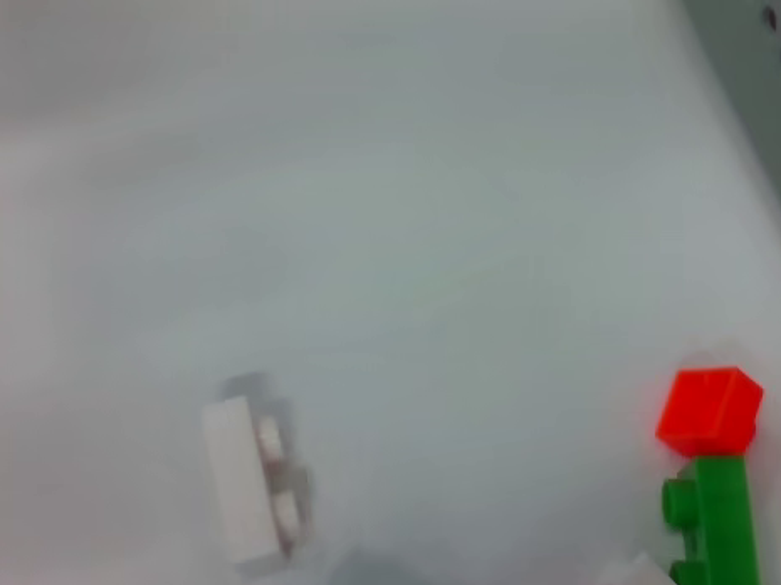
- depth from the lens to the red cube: 201 mm
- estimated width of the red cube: 18 mm
